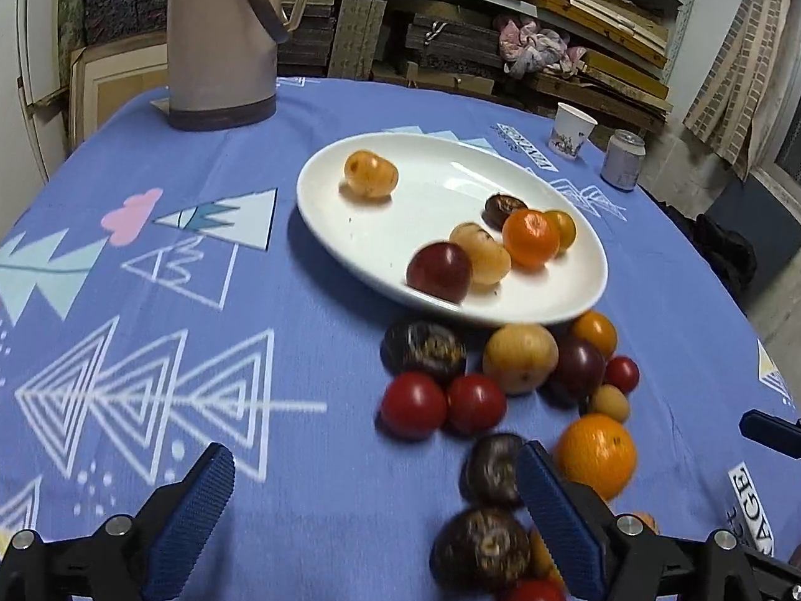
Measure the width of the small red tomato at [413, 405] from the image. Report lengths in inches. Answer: ~1.2 in
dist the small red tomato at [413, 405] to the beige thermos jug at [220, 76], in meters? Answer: ~0.447 m
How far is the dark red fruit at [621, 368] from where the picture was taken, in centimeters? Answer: ~21.5 cm
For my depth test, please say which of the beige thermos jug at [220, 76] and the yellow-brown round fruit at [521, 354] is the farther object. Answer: the beige thermos jug
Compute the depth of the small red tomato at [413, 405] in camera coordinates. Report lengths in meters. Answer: ~0.174 m
